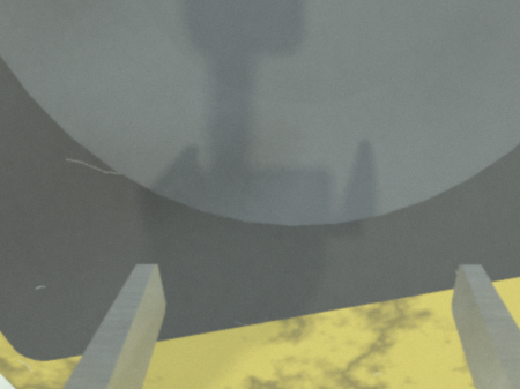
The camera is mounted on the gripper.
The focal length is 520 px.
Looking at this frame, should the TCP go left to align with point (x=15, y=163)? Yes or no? yes
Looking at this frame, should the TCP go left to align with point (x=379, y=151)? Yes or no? no
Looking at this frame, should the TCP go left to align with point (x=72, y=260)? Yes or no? yes
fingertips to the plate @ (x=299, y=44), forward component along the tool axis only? roughly 12 cm
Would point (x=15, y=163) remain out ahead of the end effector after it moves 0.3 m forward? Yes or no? no
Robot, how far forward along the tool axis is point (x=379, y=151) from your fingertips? roughly 11 cm
